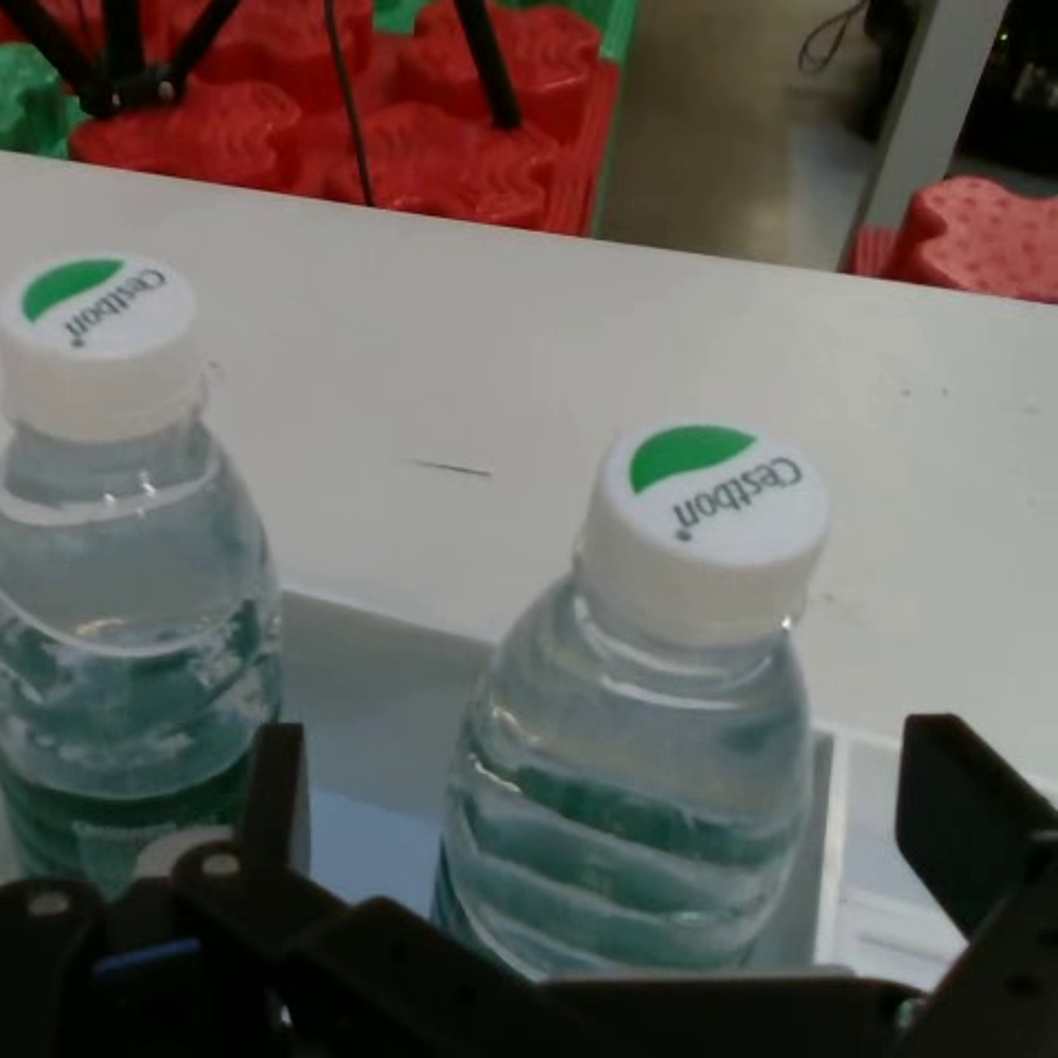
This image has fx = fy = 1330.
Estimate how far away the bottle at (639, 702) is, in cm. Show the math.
Actual size ≈ 5.3 cm
Edges: (480, 682), (808, 725)
Size in pixels = √((808 - 480)² + (725 - 682)²) = 331 px
Depth = focal length × actual size / size in pixels = 1330 × 5.3 / 331 = 21.3 cm
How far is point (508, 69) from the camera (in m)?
0.737
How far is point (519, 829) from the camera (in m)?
0.221
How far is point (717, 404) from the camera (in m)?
0.507
